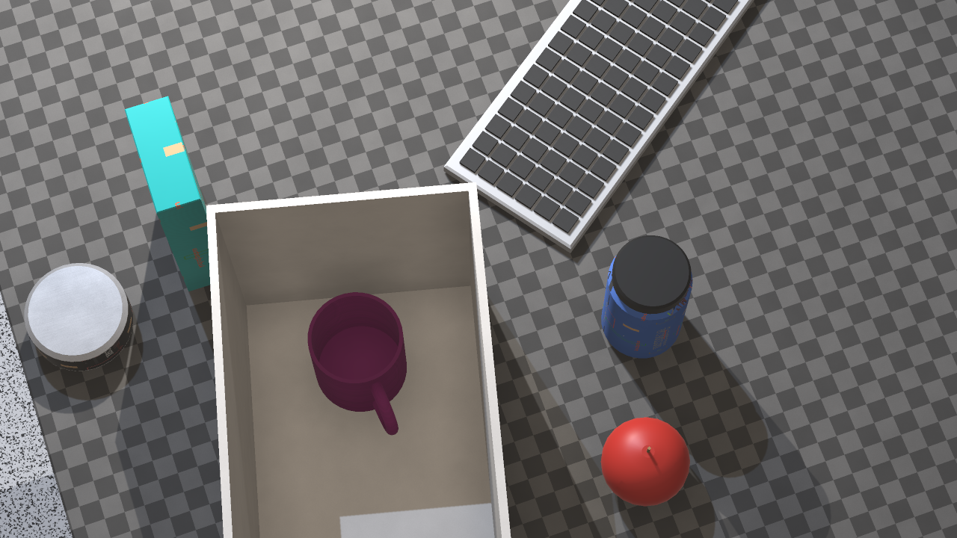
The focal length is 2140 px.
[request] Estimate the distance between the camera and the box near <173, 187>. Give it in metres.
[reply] 1.62
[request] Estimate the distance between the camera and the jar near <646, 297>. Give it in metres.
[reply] 1.65
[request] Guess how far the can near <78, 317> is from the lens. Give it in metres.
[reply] 1.74
